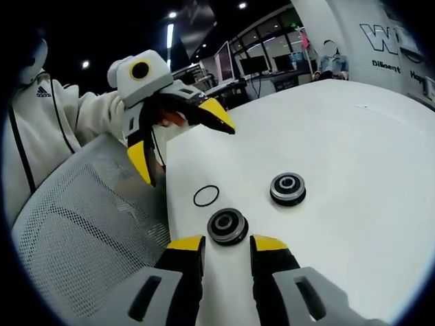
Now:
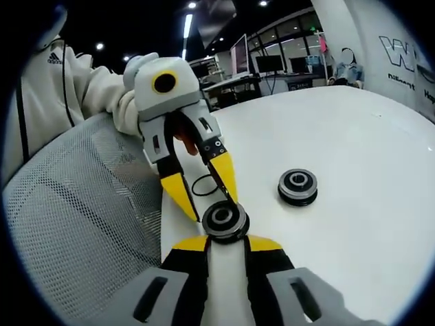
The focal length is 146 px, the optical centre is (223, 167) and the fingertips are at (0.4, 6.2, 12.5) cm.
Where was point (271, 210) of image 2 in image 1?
[265, 211]
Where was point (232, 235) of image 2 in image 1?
[233, 238]
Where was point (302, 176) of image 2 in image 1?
[290, 179]
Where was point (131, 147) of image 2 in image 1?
[127, 164]
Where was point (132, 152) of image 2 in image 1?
[128, 168]
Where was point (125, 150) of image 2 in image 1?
[122, 168]
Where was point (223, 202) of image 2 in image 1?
[224, 210]
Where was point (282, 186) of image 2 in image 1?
[273, 190]
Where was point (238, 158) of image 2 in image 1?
[231, 167]
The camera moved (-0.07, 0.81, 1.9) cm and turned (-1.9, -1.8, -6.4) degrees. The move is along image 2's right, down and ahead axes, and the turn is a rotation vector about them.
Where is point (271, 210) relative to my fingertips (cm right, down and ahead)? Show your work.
Match in image 1: (265, 211)
Lens distortion: small
With the camera's turn undone = (265, 211) rotated by (1.9, 1.8, 6.4) degrees = (265, 211)
Disparity in x = 265 - 271 = -6 px, too small to triangulate
Depth by eye ≈ 13.7 cm
Right of the camera ≈ 4.8 cm
Down from the camera ≈ 4.3 cm
Offset = (right, down, depth) - fingertips = (4.8, 4.3, 13.7) - (0.4, 6.2, 12.5) = (4.4, -1.9, 1.2) cm
Would closing now pinch that exact spot? no
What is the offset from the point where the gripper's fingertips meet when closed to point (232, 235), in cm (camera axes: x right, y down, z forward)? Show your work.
Match in image 1: (233, 238)
Lens distortion: small
With the camera's turn undone = (233, 238) rotated by (1.9, 1.8, 6.4) degrees = (230, 233)
Disparity in x = 230 - 232 = -2 px, too small to triangulate
Depth by eye ≈ 11.2 cm
Right of the camera ≈ 0.8 cm
Down from the camera ≈ 5.7 cm
Offset = (right, down, depth) - fingertips = (0.8, 5.7, 11.2) - (0.4, 6.2, 12.5) = (0.4, -0.5, -1.3) cm
Would closing now pinch that exact spot? yes
